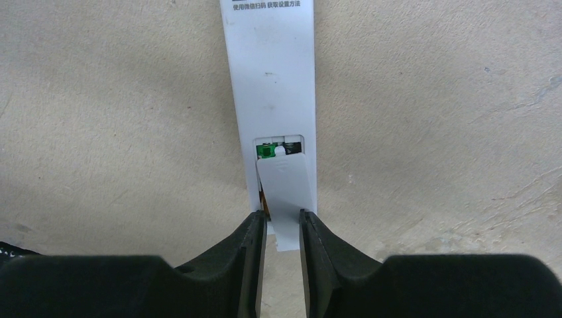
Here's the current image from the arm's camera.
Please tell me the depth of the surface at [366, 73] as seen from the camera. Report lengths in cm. 14.1
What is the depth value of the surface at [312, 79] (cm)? 12.3
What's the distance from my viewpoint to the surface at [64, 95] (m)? 0.147
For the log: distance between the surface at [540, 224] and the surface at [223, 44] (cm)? 21.8
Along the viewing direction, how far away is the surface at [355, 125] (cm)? 15.3
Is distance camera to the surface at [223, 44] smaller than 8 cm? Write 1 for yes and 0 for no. 0
